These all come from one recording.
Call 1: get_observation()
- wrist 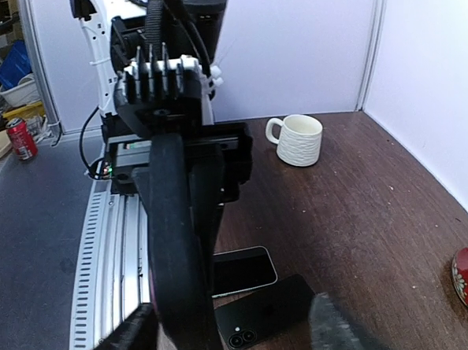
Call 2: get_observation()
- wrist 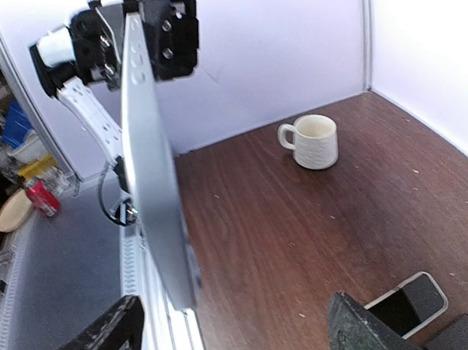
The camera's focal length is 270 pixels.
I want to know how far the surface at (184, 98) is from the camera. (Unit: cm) 68.0 cm
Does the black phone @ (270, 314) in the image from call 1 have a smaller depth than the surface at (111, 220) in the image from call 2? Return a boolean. True
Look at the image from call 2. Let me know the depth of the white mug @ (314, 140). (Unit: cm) 52.4 cm
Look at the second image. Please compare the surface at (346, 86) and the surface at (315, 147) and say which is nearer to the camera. The surface at (315, 147)
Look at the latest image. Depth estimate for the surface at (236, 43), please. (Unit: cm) 63.4 cm
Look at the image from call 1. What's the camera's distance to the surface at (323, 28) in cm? 68.3 cm
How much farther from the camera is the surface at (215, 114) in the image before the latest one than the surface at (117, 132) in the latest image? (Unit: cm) 30.0 cm
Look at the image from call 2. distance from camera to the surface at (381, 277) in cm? 36.2 cm
